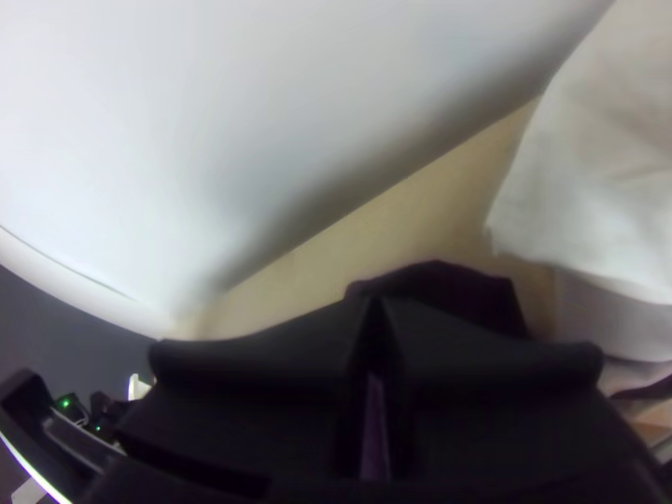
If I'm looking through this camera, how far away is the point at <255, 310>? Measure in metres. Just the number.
0.430
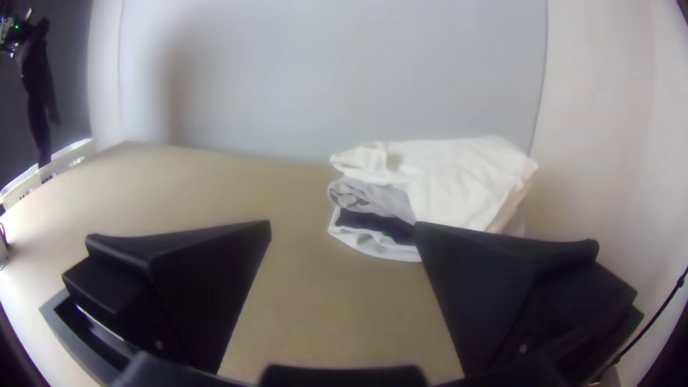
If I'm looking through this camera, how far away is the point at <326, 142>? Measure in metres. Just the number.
0.767
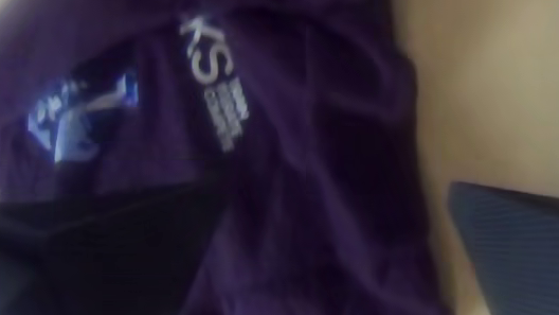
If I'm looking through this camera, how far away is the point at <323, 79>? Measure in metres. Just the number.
0.175
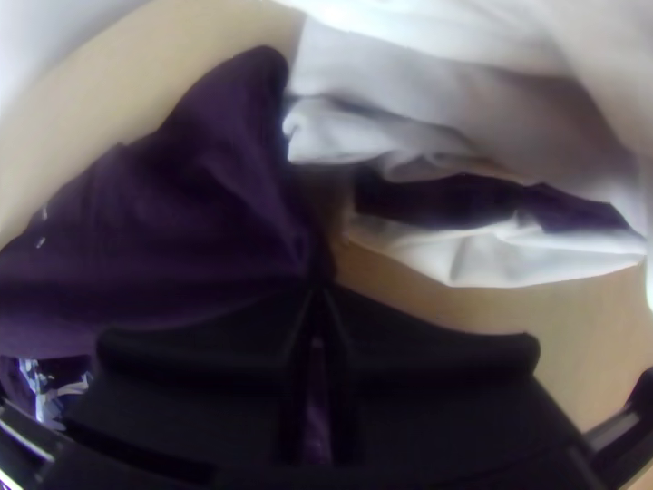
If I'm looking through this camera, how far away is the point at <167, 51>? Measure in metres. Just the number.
0.186
